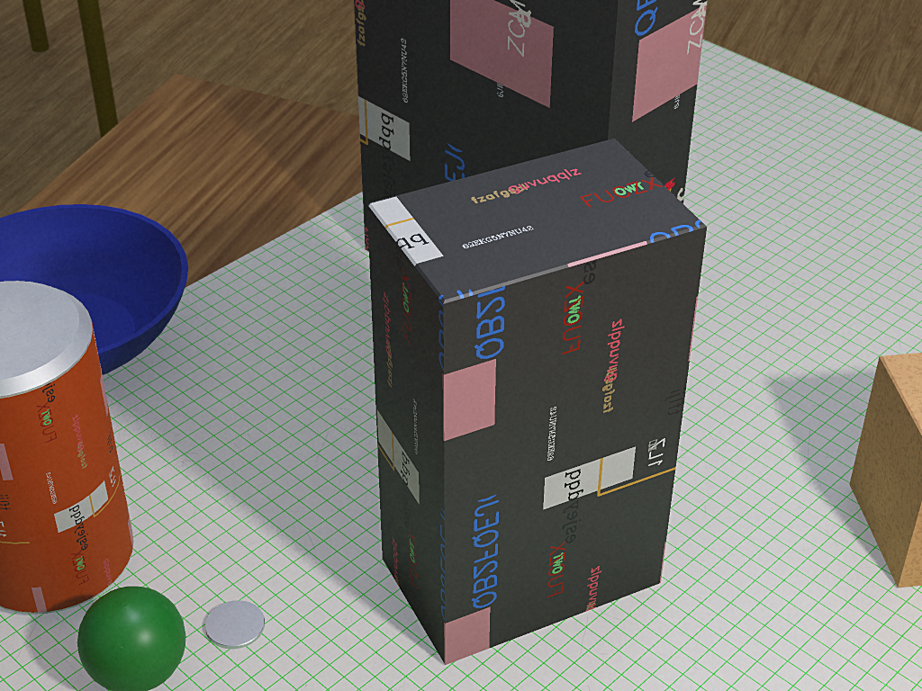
Would you say the coin at (x=234, y=624) is behind the bowl at (x=101, y=270), depth-wise, from the camera's view? Answer yes or no.
=> No.
i need the depth for the box at (x=529, y=389)
Report lengths in centimeters. Round it.
=> 52 cm.
Figure out the depth difference between the point at (x=723, y=470) and the closer ball at (x=131, y=639)
Report lengths in centimeters. Round it.
=> 12 cm.
the point at (x=325, y=96) vs the point at (x=393, y=25), which is further away
=> The point at (x=325, y=96).
Estimate the distance that separates the point at (x=372, y=462) and the coin at (x=234, y=624). Report lengths in centimeters. Round it.
=> 11 cm.
How far off is the point at (x=372, y=462) from whoever took this picture? Report lengths in centimeters. Round it.
=> 67 cm.
please estimate depth for the point at (x=712, y=362)
Report lengths in centimeters. Round it.
=> 73 cm.
